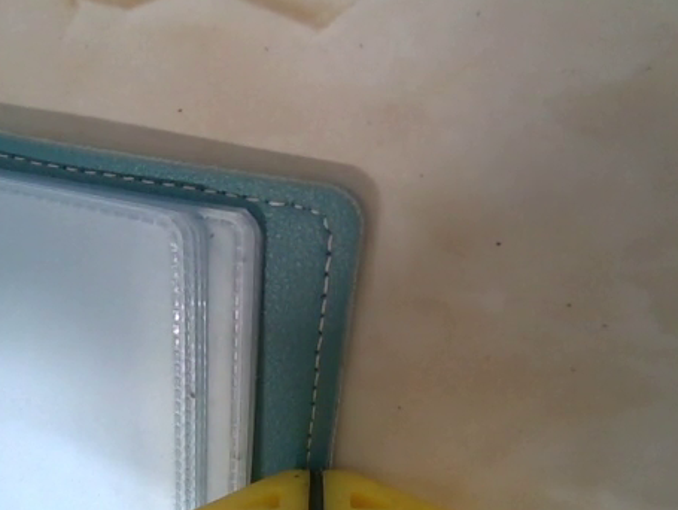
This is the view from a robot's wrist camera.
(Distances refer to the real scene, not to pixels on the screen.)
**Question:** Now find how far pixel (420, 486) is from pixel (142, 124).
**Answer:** around 66 millimeters

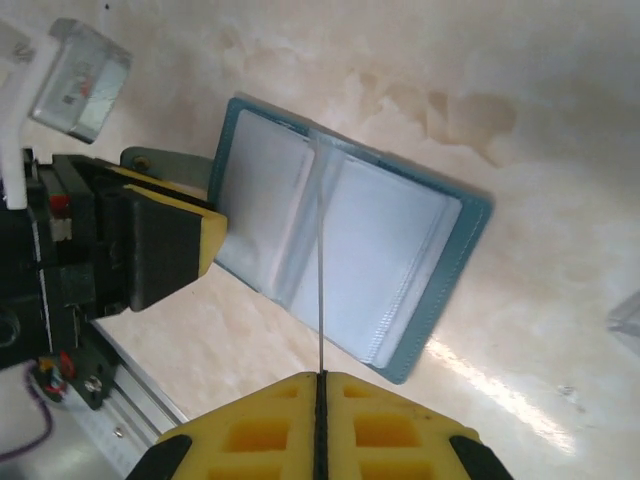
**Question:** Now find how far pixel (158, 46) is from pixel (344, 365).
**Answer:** around 237 millimeters

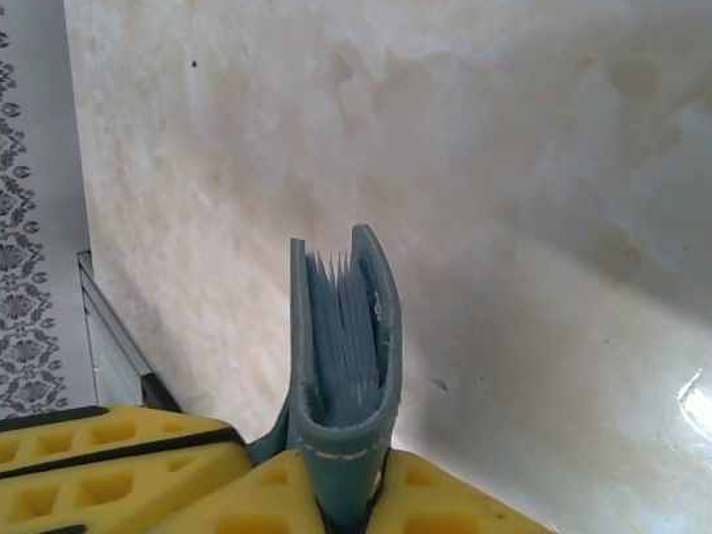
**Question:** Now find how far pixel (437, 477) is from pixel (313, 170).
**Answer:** around 143 millimeters

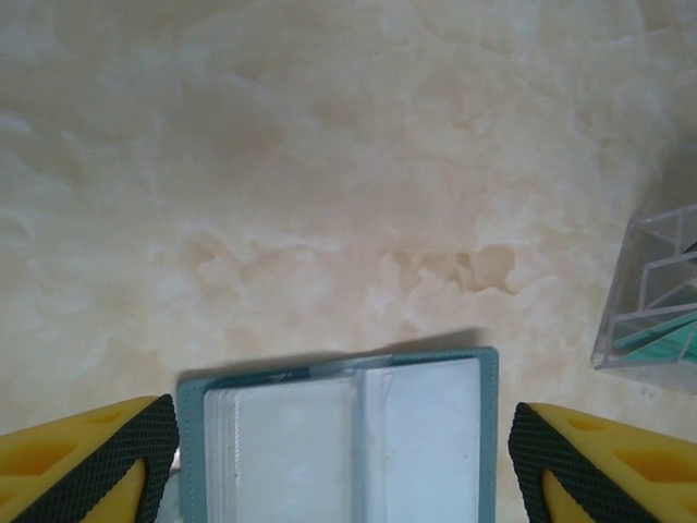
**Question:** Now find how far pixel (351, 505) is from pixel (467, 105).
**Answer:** around 208 millimeters

